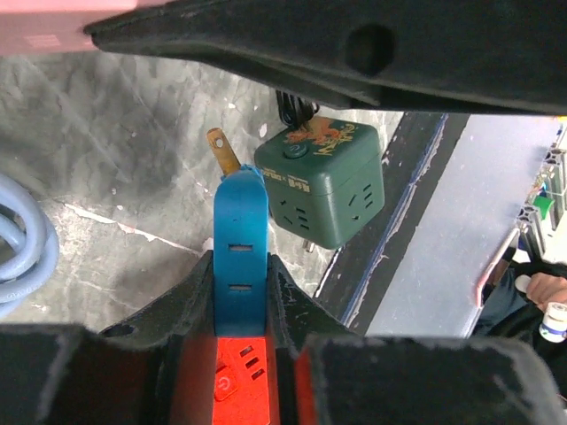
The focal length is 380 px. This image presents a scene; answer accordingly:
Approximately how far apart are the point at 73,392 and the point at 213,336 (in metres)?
0.041

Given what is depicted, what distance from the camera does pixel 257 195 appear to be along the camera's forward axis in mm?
111

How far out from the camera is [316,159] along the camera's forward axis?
0.676 ft

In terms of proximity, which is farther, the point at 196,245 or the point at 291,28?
the point at 196,245

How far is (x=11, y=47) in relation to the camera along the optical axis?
10.5 cm

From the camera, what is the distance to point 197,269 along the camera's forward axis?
0.371 feet

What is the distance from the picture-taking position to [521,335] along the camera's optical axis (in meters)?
0.944

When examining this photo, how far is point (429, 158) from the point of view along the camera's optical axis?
390 mm

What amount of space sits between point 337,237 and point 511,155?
1.562 feet

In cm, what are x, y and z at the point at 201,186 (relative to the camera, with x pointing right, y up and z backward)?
(-4.7, 1.5, -21.5)

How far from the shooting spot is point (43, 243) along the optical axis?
0.144 meters

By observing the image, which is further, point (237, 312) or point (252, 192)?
point (252, 192)

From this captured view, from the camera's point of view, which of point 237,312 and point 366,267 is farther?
point 366,267

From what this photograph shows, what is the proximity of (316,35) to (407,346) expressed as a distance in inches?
2.14

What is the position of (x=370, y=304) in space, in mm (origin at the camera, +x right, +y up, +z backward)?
(89, -95, -400)

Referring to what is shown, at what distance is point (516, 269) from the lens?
87.3 centimetres

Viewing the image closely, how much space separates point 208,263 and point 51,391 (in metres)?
0.088

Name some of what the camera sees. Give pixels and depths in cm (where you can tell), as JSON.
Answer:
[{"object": "brass pin", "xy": [223, 150]}, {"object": "flat blue plug", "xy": [242, 221], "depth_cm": 11.0}]
